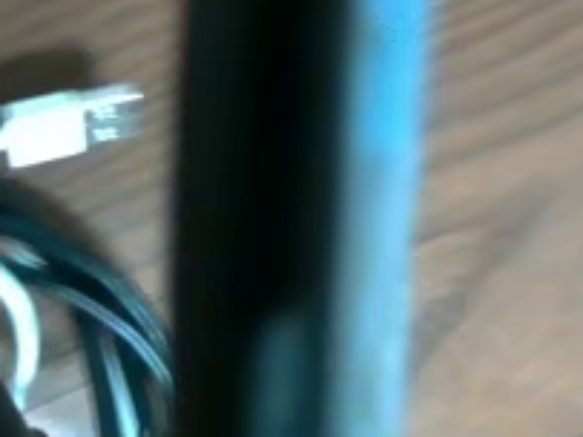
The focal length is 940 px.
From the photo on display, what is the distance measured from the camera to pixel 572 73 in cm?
25.2

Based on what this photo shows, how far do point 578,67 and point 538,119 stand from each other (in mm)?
18

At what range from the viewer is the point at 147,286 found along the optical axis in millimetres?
201

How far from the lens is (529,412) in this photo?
0.813 feet

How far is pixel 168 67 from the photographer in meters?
0.203

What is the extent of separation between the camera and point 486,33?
0.240 meters

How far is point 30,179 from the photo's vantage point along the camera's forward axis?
0.189m

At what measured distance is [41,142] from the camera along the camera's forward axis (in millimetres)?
184

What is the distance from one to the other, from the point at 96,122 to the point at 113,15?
0.96 inches

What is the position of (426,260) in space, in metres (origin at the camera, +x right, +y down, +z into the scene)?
(0.030, 0.010, 0.233)

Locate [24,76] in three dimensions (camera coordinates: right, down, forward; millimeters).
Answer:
(-56, -30, 188)

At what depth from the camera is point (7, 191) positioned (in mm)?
186

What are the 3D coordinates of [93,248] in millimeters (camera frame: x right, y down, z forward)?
(-42, 7, 196)

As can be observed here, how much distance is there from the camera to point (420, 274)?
23.3 centimetres
